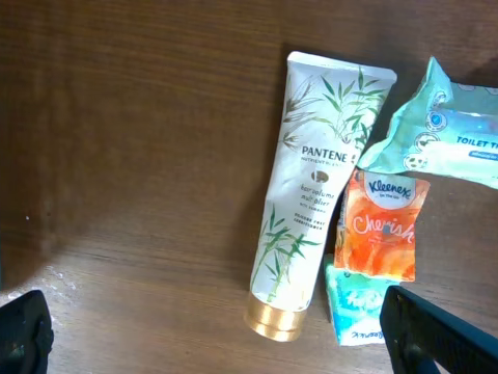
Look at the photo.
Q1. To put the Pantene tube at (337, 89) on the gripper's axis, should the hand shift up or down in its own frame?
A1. up

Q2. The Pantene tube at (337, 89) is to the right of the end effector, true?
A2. yes

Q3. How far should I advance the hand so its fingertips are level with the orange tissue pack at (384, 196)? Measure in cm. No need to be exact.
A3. roughly 14 cm

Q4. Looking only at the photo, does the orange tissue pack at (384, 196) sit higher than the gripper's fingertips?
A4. yes

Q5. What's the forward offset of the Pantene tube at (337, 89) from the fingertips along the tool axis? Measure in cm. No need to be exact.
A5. roughly 17 cm

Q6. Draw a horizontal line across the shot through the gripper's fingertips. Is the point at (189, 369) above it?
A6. no

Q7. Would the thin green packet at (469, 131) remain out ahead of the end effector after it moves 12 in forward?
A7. no

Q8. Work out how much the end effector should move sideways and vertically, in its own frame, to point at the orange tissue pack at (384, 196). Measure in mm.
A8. right: 119 mm; down: 39 mm

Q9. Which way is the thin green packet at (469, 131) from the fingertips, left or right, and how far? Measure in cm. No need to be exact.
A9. right: 16 cm

